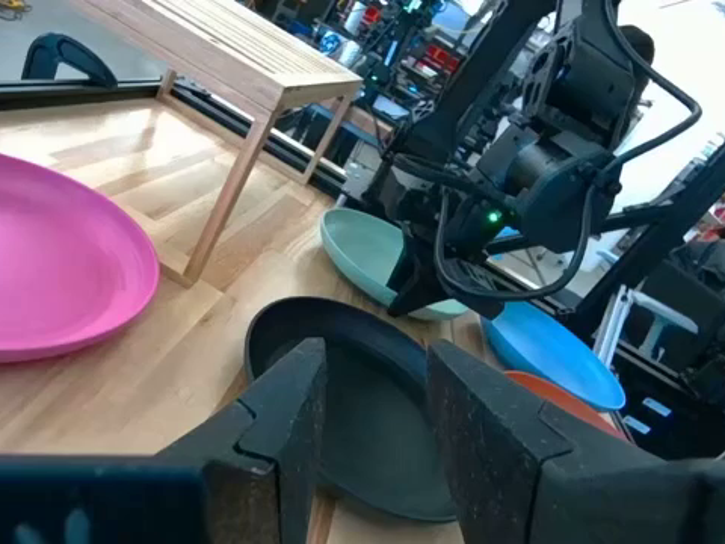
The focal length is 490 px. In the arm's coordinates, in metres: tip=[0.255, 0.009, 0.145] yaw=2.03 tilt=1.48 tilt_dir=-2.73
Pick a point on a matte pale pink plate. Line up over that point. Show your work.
Matte pale pink plate: pixel (5, 265)
Spot straight below the gripper: below the picture
Offset right in the picture ≈ -0.164 m
Offset up in the picture ≈ 0.181 m
Picture right, in the arm's axes = (cos(yaw), sin(yaw)) = (cos(2.03), sin(2.03)) = (-0.443, 0.896)
Picture up, in the arm's axes = (-sin(yaw), cos(yaw)) = (-0.896, -0.443)
Move = offset right × picture right + offset up × picture up = -0.164 × (-0.443, 0.896) + 0.181 × (-0.896, -0.443) = (-0.090, -0.227) m
New position = tip + move = (0.255, 0.009) + (-0.090, -0.227) = (0.165, -0.218) m
Length of the move = √((-0.090)² + (-0.227)²) = 0.244 m
Already lined up (within 0.02 m)? 0.244 ≥ 0.02, so no
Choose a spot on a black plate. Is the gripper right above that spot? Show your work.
Black plate: pixel (381, 455)
Spot straight below the gripper: below the picture
Offset right in the picture ≈ 0.100 m
Offset up in the picture ≈ 0.148 m
Picture right, in the arm's axes = (cos(yaw), sin(yaw)) = (cos(2.03), sin(2.03)) = (-0.443, 0.896)
Picture up, in the arm's axes = (-sin(yaw), cos(yaw)) = (-0.896, -0.443)
Move = offset right × picture right + offset up × picture up = 0.100 × (-0.443, 0.896) + 0.148 × (-0.896, -0.443) = (-0.177, 0.024) m
New position = tip + move = (0.255, 0.009) + (-0.177, 0.024) = (0.078, 0.033) m
Length of the move = √((-0.177)² + 0.024²) = 0.179 m
Lined up (within 0.02 m)? 0.179 ≥ 0.02, so no
